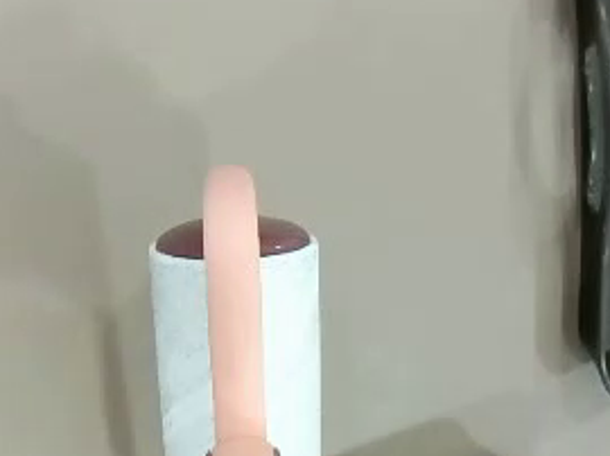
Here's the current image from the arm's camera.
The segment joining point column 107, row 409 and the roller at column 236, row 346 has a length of 11 cm.
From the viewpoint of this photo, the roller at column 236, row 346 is 16 cm away.
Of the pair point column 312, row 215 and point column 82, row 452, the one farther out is point column 312, row 215.
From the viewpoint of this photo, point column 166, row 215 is 26 cm away.
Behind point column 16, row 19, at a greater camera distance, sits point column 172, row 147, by 4 cm.
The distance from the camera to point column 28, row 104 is 23 cm.
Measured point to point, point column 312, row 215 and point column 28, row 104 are 11 cm apart.
